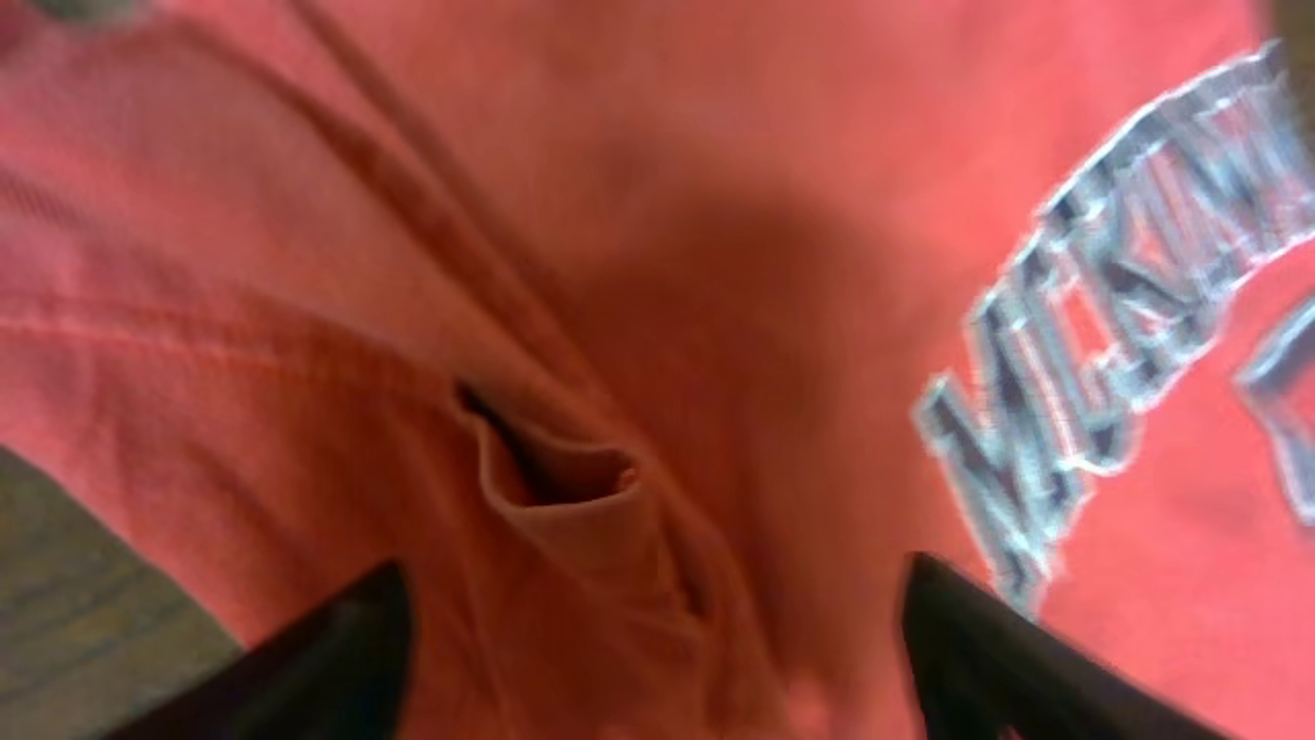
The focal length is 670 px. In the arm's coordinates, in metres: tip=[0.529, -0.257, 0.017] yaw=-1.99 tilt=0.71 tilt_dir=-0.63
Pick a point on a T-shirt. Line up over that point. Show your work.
T-shirt: at (642, 309)
Where the gripper would land: (635, 603)
Gap right in the image ≈ 0.000 m
Gap up in the image ≈ 0.051 m
Image right, in the arm's axes = (cos(yaw), sin(yaw)) = (cos(-1.99), sin(-1.99)) = (-0.407, -0.913)
Image up, in the arm's axes = (-sin(yaw), cos(yaw)) = (0.913, -0.407)
Move = gap right × image right + gap up × image up = 0.000 × (-0.407, -0.913) + 0.051 × (0.913, -0.407) = (0.047, -0.021) m
Target = tip + move = (0.529, -0.257) + (0.047, -0.021) = (0.576, -0.278) m
Distance to move = √(0.047² + (-0.021)²) = 0.051 m
Lined up before the move (within 0.02 m)? 0.051 ≥ 0.02, so no
